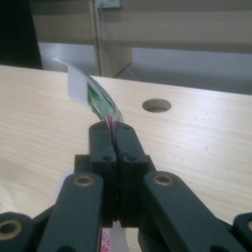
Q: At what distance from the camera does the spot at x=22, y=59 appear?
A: 53.9 inches
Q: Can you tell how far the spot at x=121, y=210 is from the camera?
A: 3.2 inches
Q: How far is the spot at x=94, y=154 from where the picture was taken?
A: 3.3 inches
